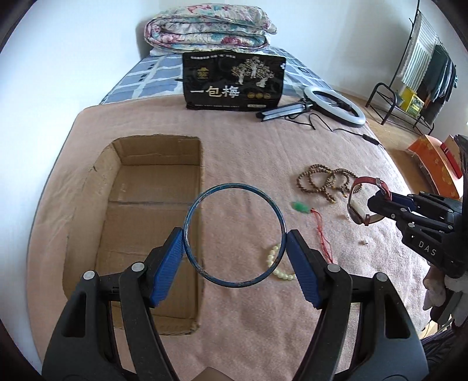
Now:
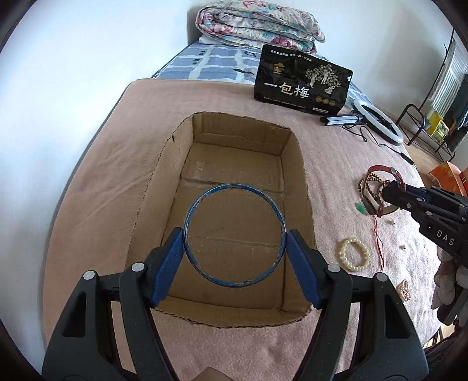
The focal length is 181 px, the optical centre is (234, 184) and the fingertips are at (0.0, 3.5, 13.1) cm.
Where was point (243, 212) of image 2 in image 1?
[157, 226]
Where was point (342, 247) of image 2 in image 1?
[269, 254]
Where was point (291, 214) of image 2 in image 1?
[197, 226]
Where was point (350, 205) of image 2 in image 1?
[284, 206]
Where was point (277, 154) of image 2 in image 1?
[196, 163]
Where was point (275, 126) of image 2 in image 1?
[182, 138]
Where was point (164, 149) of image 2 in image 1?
[86, 180]
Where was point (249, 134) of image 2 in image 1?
[164, 149]
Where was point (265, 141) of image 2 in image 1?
[181, 153]
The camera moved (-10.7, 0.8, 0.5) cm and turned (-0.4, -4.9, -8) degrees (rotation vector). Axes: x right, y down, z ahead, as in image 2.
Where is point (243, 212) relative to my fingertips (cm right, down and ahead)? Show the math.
Same point in image 1: (157, 226)
Lens distortion: too large to triangulate
Estimated depth ≈ 23.8 cm
Right of the camera = (x − centre x) × depth / focal length = (243 − 234) × 23.8 / 181 = 1.2 cm
Down from the camera = (y − centre y) × depth / focal length = (212 − 184) × 23.8 / 181 = 3.7 cm
From the fingertips = (right, down, depth) − fingertips = (1.2, 3.7, 23.8) − (0.0, 3.5, 13.1) = (1.2, 0.2, 10.7) cm
Between the fingers? no
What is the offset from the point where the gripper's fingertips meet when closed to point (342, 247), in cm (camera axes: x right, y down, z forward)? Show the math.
Same point in image 1: (269, 254)
Lens distortion: too large to triangulate
Estimated depth ≈ 22.5 cm
Right of the camera ≈ 16.2 cm
Down from the camera ≈ 9.4 cm
From the fingertips = (right, down, depth) − fingertips = (16.2, 9.4, 22.5) − (0.0, 3.5, 13.1) = (16.2, 5.9, 9.4) cm
Between the fingers? no
